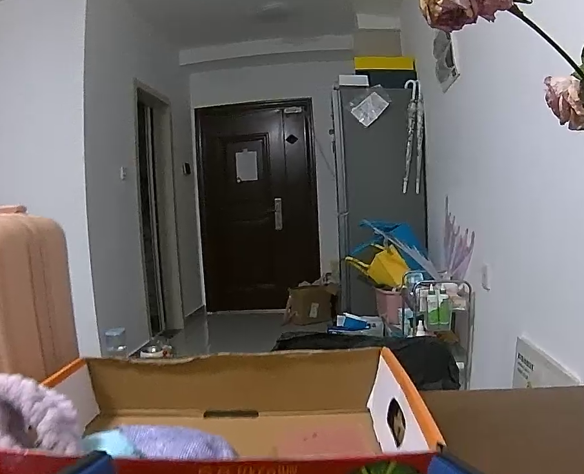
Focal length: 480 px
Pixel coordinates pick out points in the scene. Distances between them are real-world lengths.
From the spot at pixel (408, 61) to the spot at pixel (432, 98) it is 0.6 meters.
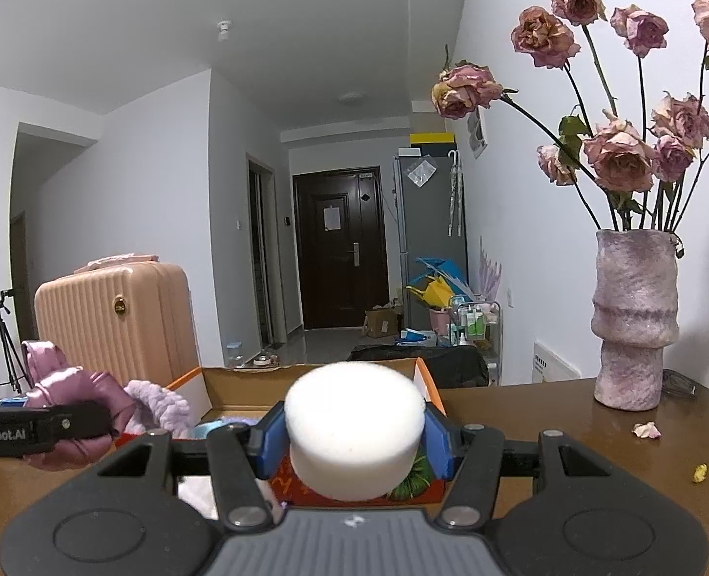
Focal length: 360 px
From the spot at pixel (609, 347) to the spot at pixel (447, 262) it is 2.1 meters.
